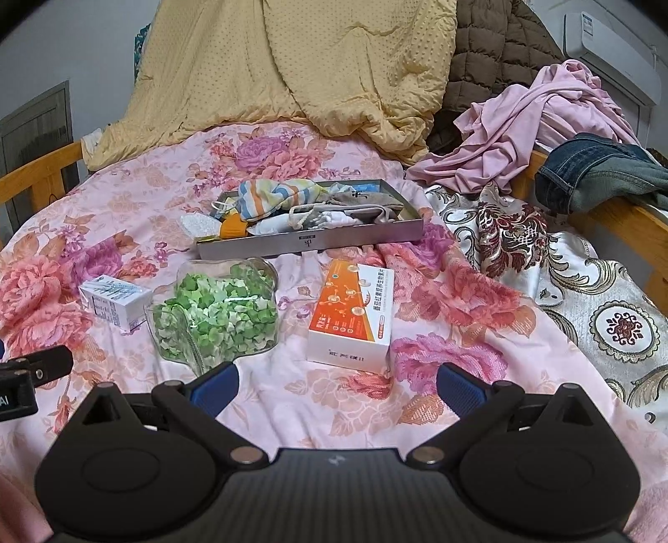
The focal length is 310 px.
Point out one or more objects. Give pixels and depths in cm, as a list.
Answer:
- striped sock (272, 200): 42.7 cm
- beige drawstring pouch (368, 200): 46.4 cm
- shallow grey tray (317, 242): 45.7 cm
- crumpled pink garment (538, 121): 44.4 cm

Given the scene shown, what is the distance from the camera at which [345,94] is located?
0.784m

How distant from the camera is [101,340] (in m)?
0.269

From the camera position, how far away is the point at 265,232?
437 millimetres

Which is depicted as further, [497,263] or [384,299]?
[497,263]

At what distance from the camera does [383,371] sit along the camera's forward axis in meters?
0.292

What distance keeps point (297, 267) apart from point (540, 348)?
1.057ft

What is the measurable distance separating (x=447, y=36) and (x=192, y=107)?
0.773 metres

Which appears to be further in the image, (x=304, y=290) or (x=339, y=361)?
(x=304, y=290)

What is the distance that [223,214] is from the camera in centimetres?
54.0

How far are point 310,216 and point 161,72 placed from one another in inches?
40.99

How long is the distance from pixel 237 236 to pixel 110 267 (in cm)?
22.6

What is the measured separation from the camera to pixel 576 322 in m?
0.252

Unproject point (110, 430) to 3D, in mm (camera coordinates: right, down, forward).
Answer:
(-54, 33, 53)

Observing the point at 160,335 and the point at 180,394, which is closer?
the point at 180,394

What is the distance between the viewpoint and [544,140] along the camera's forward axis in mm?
464

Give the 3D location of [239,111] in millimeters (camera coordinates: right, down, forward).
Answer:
(-281, -505, 744)

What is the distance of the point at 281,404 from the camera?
0.254 meters
